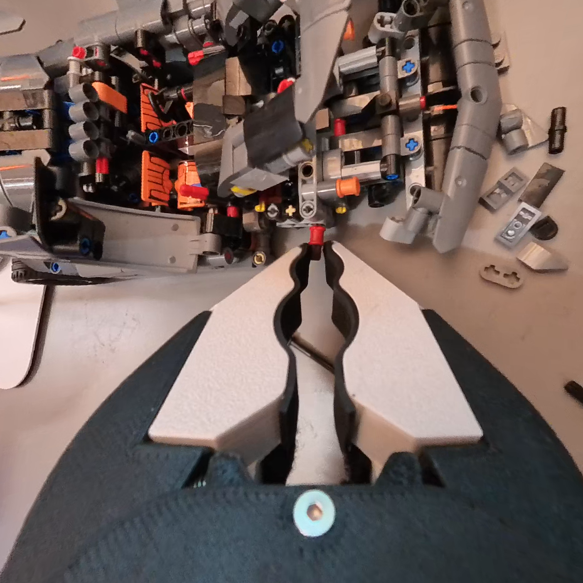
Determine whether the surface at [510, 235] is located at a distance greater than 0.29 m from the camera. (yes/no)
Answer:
No.
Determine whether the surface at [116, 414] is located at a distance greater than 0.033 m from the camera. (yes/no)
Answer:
Yes.
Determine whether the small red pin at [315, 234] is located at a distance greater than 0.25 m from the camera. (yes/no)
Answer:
No.
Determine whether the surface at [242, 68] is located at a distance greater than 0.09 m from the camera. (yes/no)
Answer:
Yes.
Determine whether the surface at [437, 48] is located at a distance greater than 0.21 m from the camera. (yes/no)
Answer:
No.
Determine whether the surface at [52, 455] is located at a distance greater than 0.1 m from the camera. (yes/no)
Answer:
Yes.
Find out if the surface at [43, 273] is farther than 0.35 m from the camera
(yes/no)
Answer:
No.
